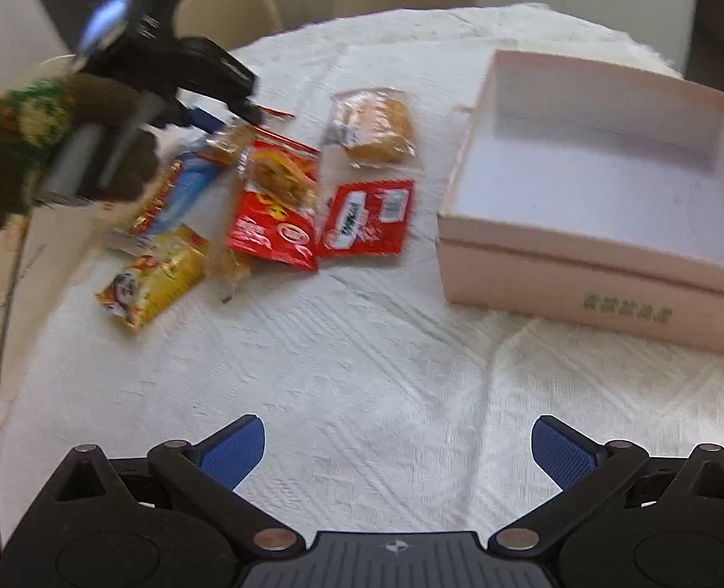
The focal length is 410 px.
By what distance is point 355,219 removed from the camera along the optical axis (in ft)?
0.888

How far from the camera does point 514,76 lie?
10.62 inches

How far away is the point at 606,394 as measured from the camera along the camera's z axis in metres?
0.172

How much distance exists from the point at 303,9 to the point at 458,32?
99.1 cm

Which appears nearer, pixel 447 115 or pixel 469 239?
pixel 469 239

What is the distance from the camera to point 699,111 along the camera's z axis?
213 mm

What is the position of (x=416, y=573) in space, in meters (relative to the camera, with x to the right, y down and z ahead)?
(0.007, 0.037, 0.045)

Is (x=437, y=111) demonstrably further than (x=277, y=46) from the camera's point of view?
No

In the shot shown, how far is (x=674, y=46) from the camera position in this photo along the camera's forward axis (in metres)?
0.820

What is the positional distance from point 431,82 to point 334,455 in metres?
0.355

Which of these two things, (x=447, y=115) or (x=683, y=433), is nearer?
(x=683, y=433)

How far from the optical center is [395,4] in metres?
0.830

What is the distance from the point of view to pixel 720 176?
0.685 feet

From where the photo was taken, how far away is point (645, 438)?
153 millimetres

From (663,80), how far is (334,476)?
34.9 cm

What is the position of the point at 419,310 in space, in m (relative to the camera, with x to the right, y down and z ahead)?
(0.032, 0.009, 0.229)

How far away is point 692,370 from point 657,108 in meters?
0.205
